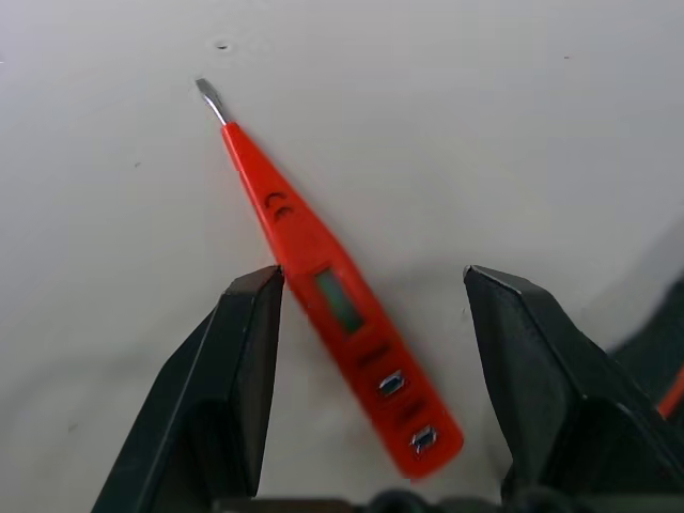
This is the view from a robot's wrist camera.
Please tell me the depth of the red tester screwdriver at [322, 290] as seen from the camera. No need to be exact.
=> 0.10 m
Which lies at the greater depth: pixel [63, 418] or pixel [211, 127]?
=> pixel [211, 127]
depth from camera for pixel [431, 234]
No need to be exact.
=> 0.11 m
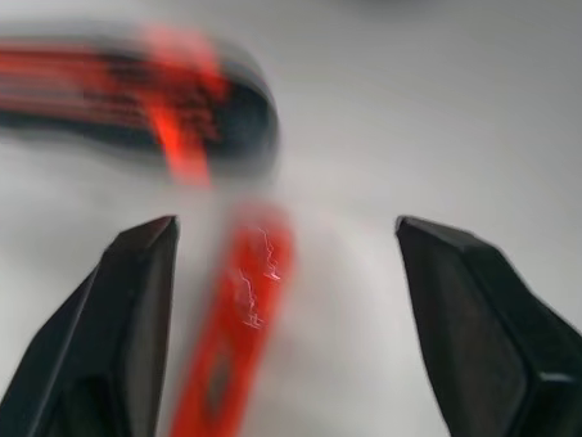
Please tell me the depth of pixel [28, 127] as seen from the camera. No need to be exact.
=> 0.14 m
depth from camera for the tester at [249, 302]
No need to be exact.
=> 0.13 m
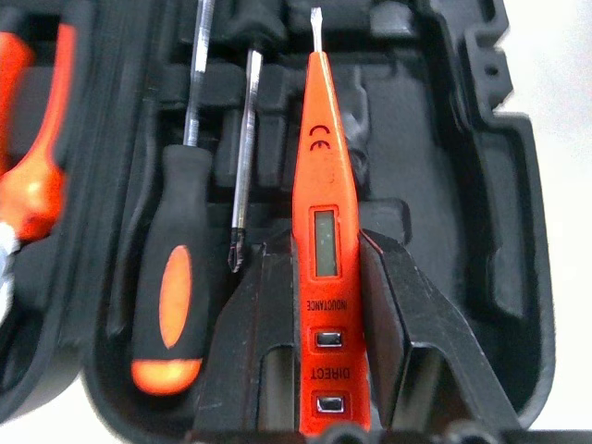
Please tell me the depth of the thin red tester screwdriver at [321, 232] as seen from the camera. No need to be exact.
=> 0.09 m
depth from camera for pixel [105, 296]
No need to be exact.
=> 0.11 m
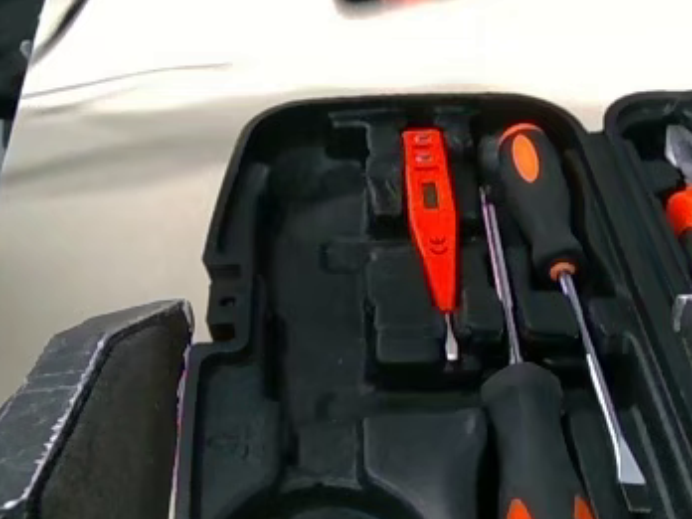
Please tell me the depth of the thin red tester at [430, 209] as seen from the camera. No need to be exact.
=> 0.28 m
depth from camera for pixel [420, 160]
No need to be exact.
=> 0.30 m
